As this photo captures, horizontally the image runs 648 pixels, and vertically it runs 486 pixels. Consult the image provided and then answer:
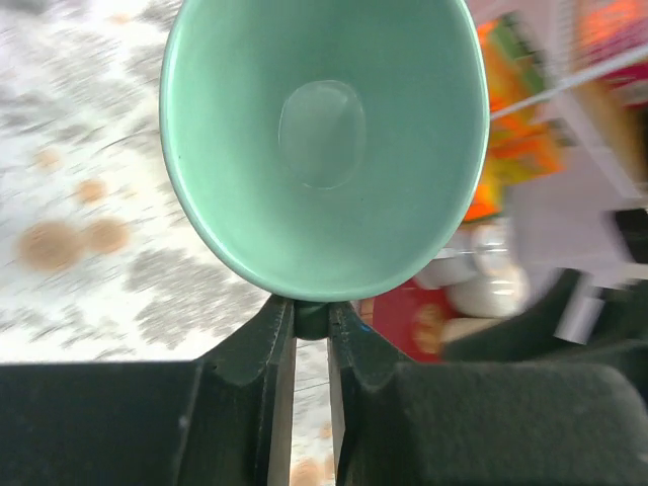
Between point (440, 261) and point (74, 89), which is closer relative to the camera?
point (74, 89)

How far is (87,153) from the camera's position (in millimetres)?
327

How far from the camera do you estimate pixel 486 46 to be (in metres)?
0.485

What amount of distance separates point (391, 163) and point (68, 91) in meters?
0.310

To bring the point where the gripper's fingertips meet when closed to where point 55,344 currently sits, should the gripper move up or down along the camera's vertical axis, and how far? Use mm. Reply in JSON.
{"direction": "down", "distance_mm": 56}

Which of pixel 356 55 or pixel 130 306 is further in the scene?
pixel 130 306

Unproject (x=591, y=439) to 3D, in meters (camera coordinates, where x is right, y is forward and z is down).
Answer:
(0.021, 0.030, 0.015)

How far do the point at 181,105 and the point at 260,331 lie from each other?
0.060 meters

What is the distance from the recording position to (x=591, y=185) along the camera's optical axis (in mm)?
681

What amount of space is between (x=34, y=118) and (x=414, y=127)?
0.313 meters

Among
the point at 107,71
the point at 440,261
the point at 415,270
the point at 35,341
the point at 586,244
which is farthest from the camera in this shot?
the point at 586,244

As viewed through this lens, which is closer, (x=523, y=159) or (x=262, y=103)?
(x=262, y=103)

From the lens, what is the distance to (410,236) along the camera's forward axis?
12.1cm

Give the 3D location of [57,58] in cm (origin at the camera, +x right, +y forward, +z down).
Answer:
(-21.3, 32.3, -15.5)

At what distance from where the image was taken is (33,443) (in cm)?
3.0

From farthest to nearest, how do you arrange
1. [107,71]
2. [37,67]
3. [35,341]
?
[107,71] → [37,67] → [35,341]

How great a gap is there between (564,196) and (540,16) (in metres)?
0.397

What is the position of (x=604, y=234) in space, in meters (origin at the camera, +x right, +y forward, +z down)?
(0.487, 0.661, -0.021)

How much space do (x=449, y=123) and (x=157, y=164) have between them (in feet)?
1.005

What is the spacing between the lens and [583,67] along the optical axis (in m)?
0.334

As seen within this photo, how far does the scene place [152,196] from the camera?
355mm

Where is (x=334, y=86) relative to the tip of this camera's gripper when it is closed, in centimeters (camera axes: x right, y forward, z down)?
(0.8, 0.1, -7.9)

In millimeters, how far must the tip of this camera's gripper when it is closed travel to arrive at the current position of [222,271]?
252

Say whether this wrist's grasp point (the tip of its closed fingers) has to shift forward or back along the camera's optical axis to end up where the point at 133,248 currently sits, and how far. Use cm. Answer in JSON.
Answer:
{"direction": "forward", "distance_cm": 18.9}

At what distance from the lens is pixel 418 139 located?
132 millimetres

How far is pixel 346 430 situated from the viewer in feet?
0.200

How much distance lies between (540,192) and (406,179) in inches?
28.84
